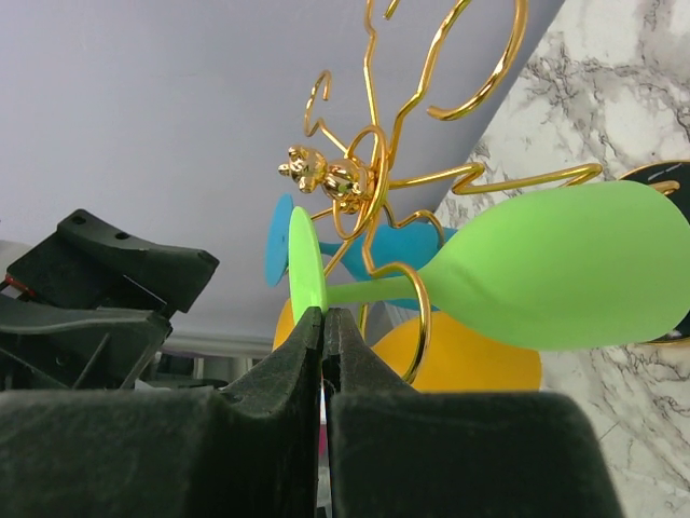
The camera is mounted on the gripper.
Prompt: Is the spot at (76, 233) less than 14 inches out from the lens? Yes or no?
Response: Yes.

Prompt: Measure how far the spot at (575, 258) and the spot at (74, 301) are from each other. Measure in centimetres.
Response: A straight line from the spot at (575, 258) to the spot at (74, 301) would be 28.2 centimetres long.

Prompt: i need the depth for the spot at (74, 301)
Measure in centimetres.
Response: From the lens, the spot at (74, 301) is about 26.8 centimetres away.

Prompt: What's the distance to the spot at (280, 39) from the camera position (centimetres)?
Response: From the viewpoint of this photo, the spot at (280, 39) is 50.6 centimetres away.

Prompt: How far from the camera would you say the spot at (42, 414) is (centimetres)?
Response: From the viewpoint of this photo, the spot at (42, 414) is 3.3 centimetres away.

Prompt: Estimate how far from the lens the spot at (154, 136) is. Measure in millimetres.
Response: The estimated depth of the spot at (154, 136) from the camera is 555 millimetres.

